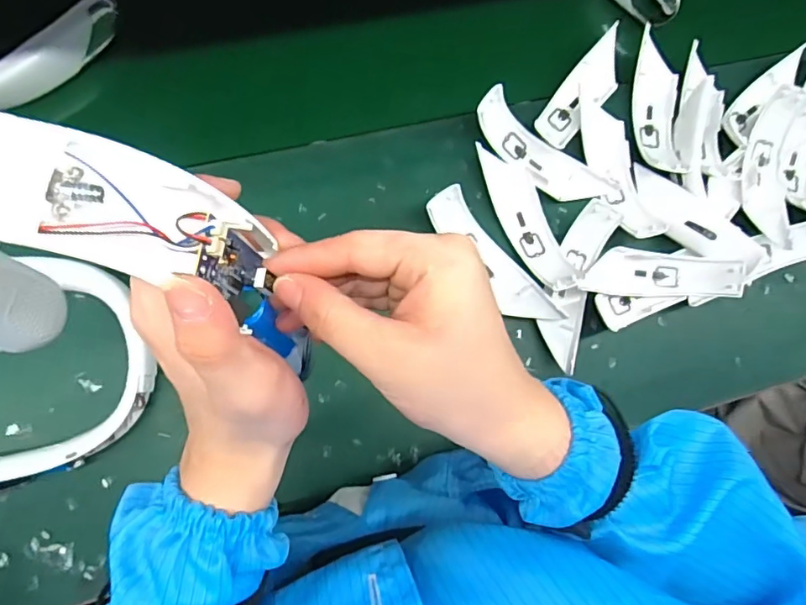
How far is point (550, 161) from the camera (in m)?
0.564
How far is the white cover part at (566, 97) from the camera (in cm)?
60.9
